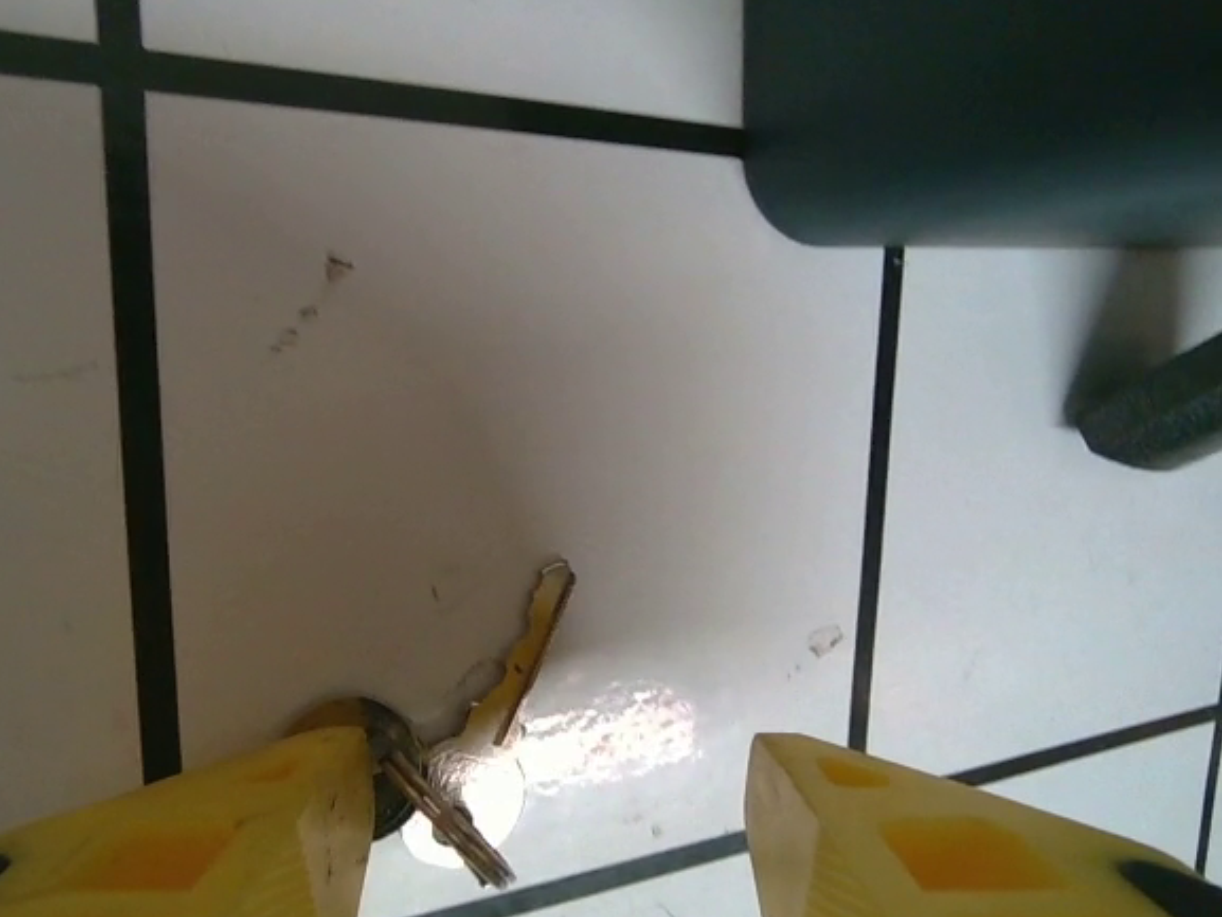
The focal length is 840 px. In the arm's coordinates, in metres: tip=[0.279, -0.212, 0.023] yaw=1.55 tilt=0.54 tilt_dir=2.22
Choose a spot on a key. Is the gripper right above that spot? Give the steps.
Key: pixel (526, 653)
Spot straight below the gripper: (510, 721)
Error right in the image ≈ 0.002 m
Error up in the image ≈ 0.009 m
Image right, in the arm's axes = (cos(yaw), sin(yaw)) = (cos(1.55), sin(1.55)) = (0.021, 1.000)
Image up, in the arm's axes = (-sin(yaw), cos(yaw)) = (-1.000, 0.021)
Move = error right · image right + error up · image up = 0.002 · (0.021, 1.000) + 0.009 · (-1.000, 0.021) = (-0.009, 0.002) m
Goal = tip + move = (0.279, -0.212) + (-0.009, 0.002) = (0.270, -0.210) m
Length of the move = √((-0.009)² + 0.002²) = 0.009 m
Lined up (within 0.02 m)? 0.009 < 0.02, so yes
